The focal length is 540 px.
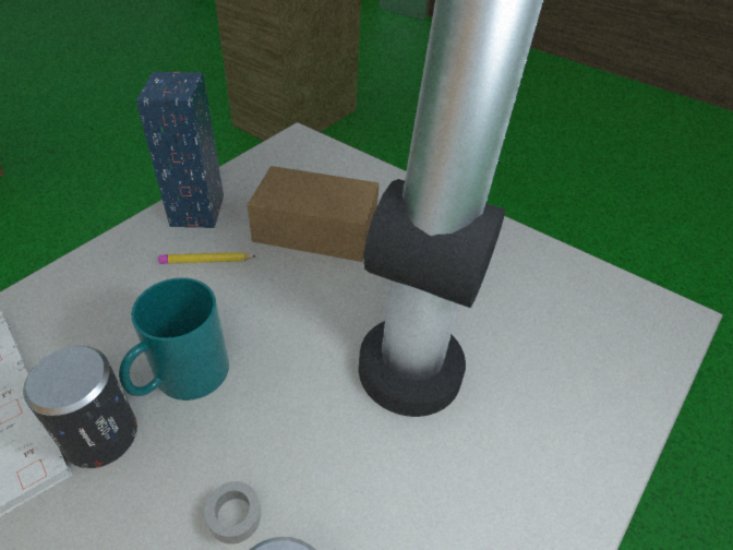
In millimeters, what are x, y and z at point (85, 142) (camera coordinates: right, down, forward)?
(-1086, -513, 2009)

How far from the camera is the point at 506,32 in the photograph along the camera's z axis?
1.127 feet

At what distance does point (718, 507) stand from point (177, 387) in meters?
1.15

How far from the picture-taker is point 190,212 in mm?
758

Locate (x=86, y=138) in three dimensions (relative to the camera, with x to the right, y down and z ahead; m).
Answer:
(-1.093, -0.535, 2.031)

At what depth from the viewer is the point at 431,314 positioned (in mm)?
497

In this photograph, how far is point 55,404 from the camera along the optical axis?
44.3 centimetres

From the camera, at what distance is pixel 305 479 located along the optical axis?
1.722 feet

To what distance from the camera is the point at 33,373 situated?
1.516 feet

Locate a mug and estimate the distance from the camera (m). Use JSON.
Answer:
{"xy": [180, 357], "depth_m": 0.523}

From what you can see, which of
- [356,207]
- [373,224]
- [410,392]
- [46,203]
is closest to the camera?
[373,224]

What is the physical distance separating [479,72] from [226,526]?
1.381 ft

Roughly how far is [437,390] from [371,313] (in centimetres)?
15.0

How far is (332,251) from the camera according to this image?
742mm

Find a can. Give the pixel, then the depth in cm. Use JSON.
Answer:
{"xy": [81, 406], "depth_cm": 44.7}

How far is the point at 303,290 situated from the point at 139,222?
28.7 centimetres

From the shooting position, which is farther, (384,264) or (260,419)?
(260,419)

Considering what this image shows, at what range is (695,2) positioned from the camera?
88.88 inches
